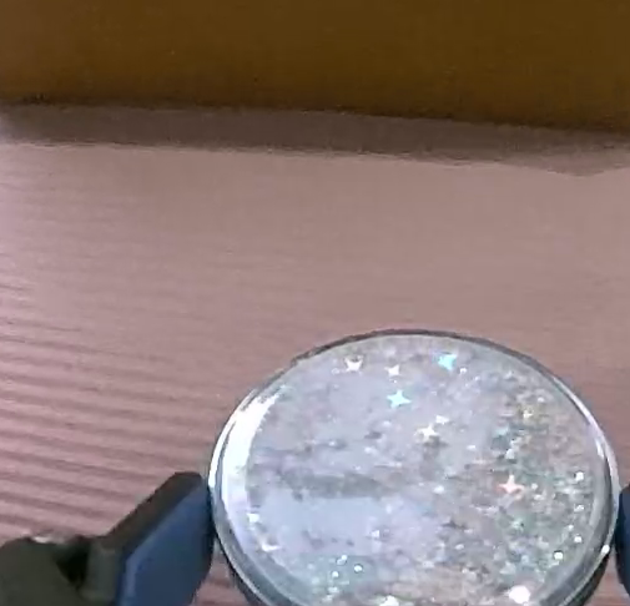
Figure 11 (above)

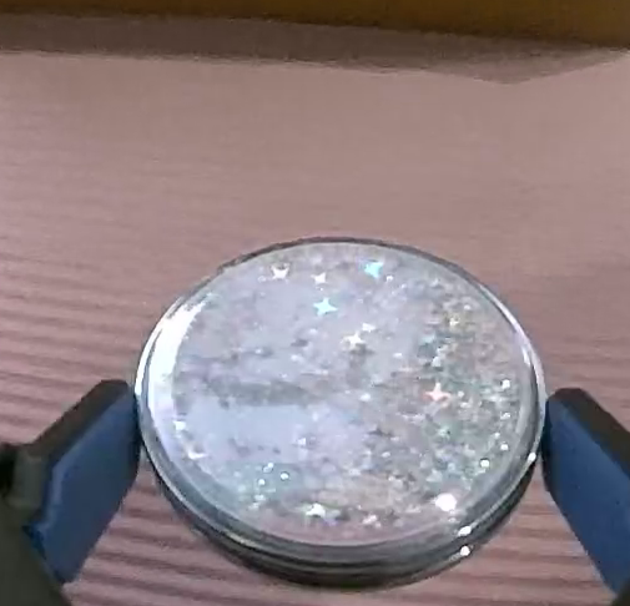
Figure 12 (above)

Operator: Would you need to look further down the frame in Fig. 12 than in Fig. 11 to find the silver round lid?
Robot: no
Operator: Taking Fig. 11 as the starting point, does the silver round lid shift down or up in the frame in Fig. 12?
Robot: up
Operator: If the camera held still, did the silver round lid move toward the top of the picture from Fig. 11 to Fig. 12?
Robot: yes
